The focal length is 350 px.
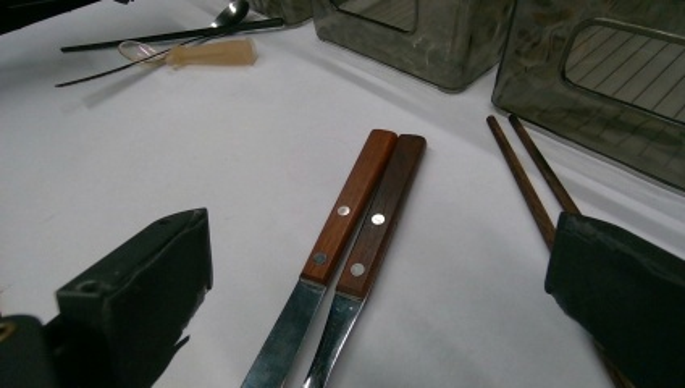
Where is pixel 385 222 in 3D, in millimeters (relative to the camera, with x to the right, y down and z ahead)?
(19, 13, 159)

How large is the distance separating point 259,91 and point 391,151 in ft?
0.418

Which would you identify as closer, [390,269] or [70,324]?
[70,324]

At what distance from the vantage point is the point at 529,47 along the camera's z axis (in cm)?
17.3

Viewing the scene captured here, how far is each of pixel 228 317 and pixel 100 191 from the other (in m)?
0.133

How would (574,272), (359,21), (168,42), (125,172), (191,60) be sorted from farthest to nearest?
(168,42), (191,60), (359,21), (125,172), (574,272)

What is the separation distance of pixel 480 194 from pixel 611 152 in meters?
0.067

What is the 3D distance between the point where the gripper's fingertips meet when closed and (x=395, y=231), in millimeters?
57

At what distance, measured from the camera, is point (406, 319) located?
0.456 ft

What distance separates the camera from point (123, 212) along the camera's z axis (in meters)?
0.201

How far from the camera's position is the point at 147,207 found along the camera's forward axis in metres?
0.200

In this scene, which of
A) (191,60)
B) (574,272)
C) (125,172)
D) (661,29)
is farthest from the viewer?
(191,60)

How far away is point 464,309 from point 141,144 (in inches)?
9.00

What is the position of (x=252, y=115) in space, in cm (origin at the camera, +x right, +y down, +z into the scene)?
(-6.2, -5.5, 24.4)

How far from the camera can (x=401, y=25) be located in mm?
225

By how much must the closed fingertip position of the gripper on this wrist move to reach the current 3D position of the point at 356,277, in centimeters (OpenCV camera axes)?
(-0.3, 2.7, 3.1)

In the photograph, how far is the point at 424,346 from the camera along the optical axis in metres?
0.131

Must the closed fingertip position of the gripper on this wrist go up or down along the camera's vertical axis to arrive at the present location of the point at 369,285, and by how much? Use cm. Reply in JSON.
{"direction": "down", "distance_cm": 3.1}

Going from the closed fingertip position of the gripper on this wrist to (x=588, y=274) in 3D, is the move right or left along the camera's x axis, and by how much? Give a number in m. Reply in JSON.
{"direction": "right", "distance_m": 0.042}

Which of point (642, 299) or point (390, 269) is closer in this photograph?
point (642, 299)

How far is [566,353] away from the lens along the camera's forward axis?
0.123m

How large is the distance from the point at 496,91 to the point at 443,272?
116 mm

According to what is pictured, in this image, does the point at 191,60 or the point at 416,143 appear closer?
the point at 416,143

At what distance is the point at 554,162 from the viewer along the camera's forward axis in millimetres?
179

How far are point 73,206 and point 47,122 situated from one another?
0.121m

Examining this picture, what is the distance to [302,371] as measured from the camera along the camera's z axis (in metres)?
0.130

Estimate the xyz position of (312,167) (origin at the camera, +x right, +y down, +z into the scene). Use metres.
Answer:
(-0.017, -0.015, 0.202)
